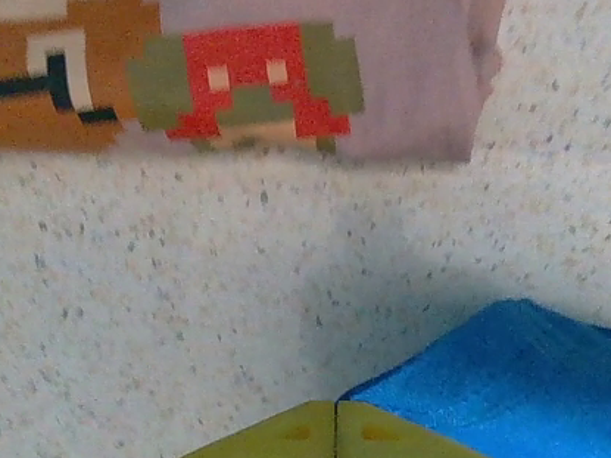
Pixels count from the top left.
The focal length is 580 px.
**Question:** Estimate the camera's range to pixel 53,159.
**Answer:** around 25.3 centimetres

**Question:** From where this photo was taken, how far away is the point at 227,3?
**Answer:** around 19.9 centimetres

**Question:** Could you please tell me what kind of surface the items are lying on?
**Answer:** They are lying on a pale, flat surface covered in small speckles.

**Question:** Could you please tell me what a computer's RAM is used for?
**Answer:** RAM temporarily holds the data and programs that the computer is currently using.

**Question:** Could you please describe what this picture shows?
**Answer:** A yellow gripper is above a pale speckled surface, with a piece of blue fabric at the lower right and a pale pinkish-grey cloth printed with pixel-art designs at the top.

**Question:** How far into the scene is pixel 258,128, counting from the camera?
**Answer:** around 20.5 centimetres

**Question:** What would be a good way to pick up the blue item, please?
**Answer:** Gently pinch a raised fold or edge of the fabric and lift it slowly.

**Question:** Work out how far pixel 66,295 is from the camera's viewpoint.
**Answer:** around 25.3 centimetres

